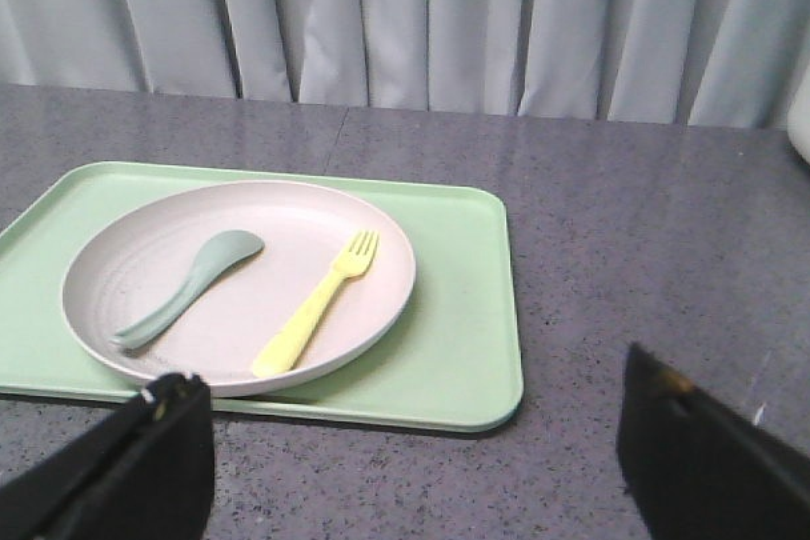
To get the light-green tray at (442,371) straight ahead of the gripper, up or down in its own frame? Down.
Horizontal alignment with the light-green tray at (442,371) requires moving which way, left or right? Right.
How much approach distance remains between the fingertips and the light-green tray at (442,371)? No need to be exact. ~0.25 meters.
